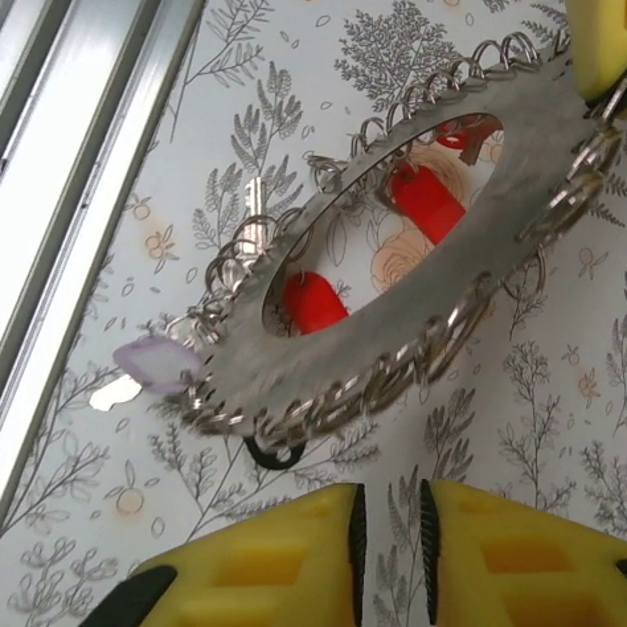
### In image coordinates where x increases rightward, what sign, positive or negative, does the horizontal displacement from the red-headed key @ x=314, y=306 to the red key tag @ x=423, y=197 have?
positive

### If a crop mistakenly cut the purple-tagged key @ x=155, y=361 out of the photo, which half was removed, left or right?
left

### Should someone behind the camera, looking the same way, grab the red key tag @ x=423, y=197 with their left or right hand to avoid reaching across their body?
right

